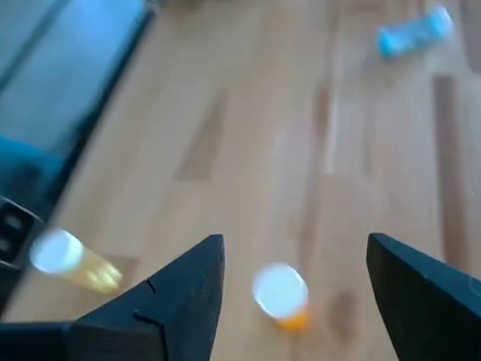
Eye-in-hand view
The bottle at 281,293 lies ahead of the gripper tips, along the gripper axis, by 0.058 m.
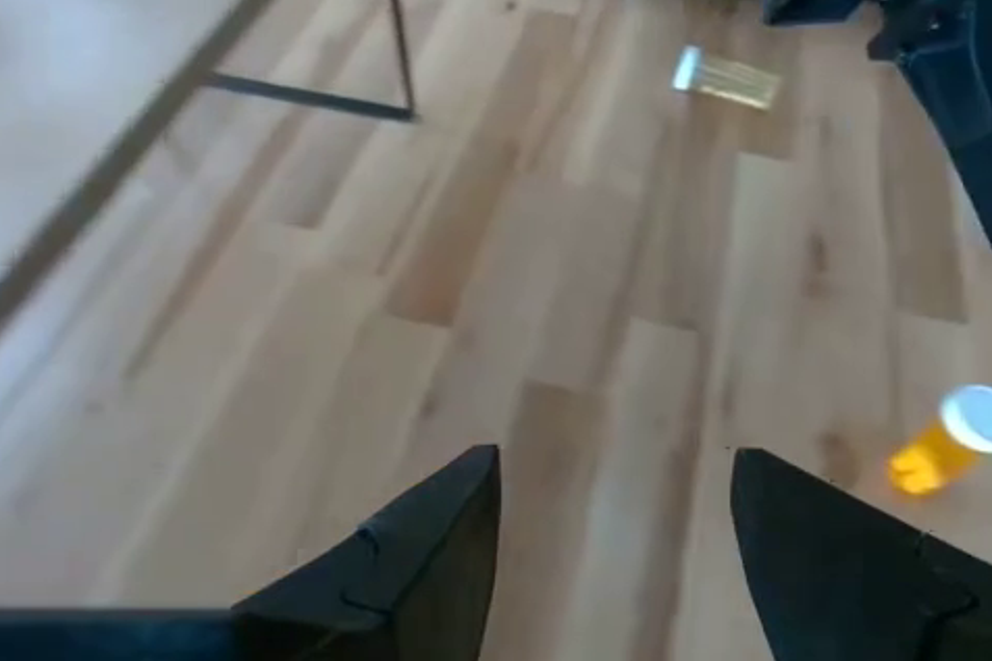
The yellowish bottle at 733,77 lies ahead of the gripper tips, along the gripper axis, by 0.378 m.
